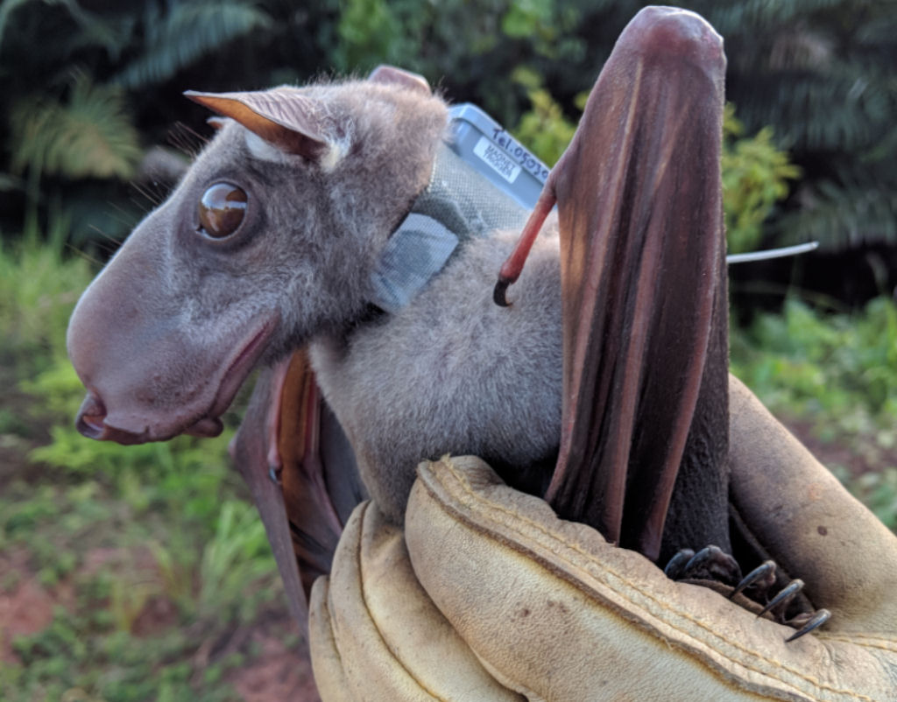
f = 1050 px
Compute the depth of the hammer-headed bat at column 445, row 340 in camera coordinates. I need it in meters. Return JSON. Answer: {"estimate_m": 0.286}
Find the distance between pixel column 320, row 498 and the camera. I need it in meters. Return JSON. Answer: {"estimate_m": 0.361}
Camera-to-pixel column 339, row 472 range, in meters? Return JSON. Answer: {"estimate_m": 0.362}
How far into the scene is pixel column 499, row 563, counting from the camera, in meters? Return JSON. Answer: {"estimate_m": 0.258}
